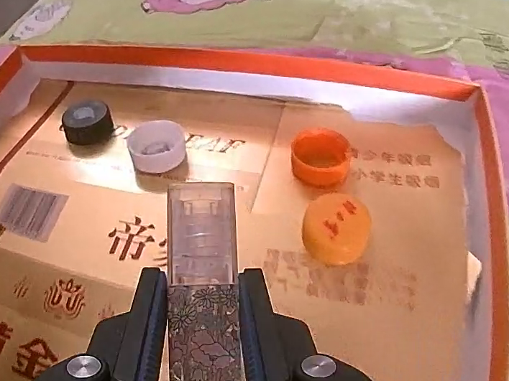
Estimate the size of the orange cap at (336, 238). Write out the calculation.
Real size ≈ 3.2 cm
Endpoints: (336, 192), (336, 265)
Size in the image = 265 − 192 = 73 px
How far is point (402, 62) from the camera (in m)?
0.27
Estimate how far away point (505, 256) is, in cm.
14.4
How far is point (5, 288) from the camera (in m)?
0.20
